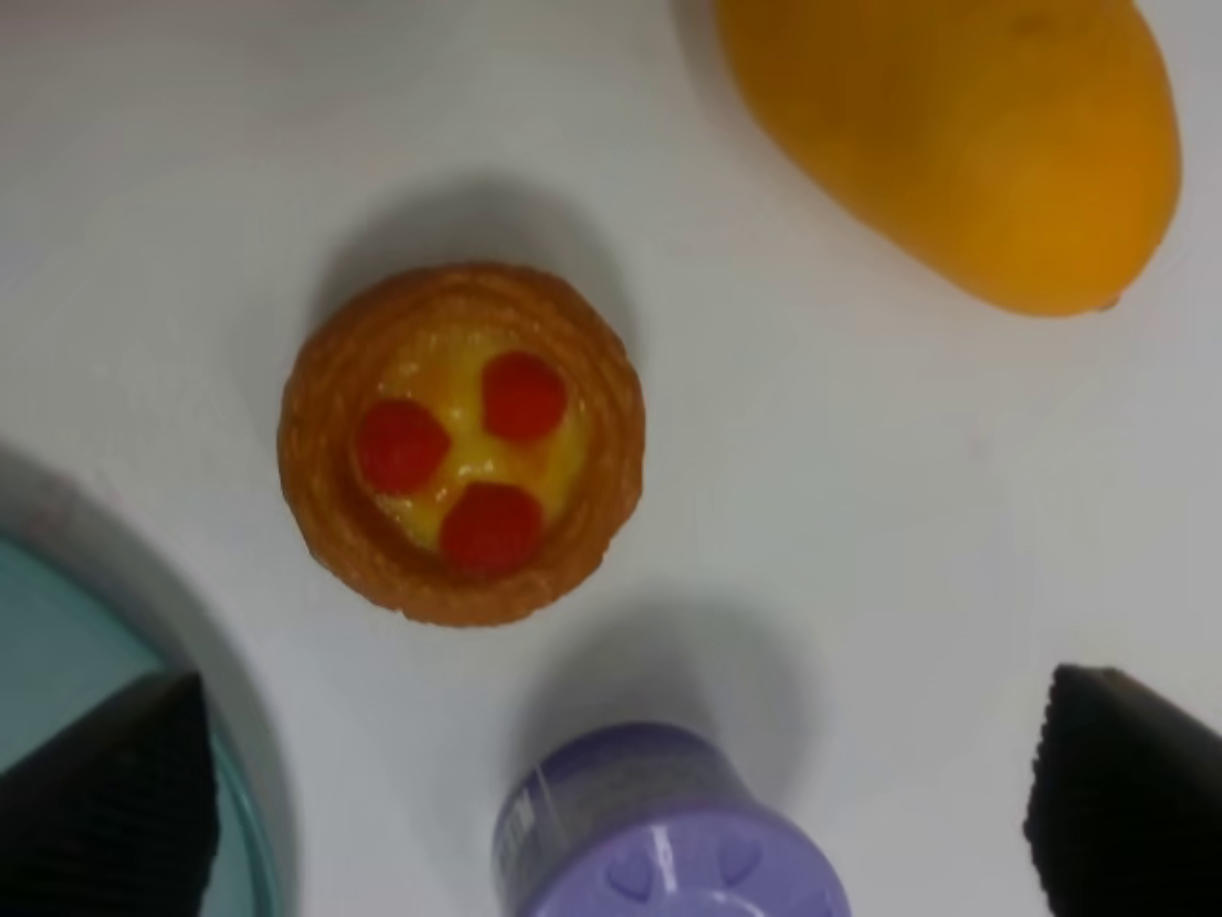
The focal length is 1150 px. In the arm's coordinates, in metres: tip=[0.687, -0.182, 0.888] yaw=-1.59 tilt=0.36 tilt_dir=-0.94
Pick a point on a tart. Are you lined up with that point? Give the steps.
Tart: at (459, 442)
Spot straight below the gripper: (470, 534)
Error right in the image ≈ -0.002 m
Error up in the image ≈ 0.018 m
Image right, in the arm's axes = (cos(yaw), sin(yaw)) = (cos(-1.59), sin(-1.59)) = (-0.019, -1.000)
Image up, in the arm's axes = (-sin(yaw), cos(yaw)) = (1.000, -0.019)
Move = error right × image right + error up × image up = -0.002 × (-0.019, -1.000) + 0.018 × (1.000, -0.019) = (0.018, 0.002) m
Target = tip + move = (0.687, -0.182) + (0.018, 0.002) = (0.705, -0.180) m
Distance to move = √(0.018² + 0.002²) = 0.018 m
Lined up (within 0.02 m)? 0.018 < 0.02, so yes
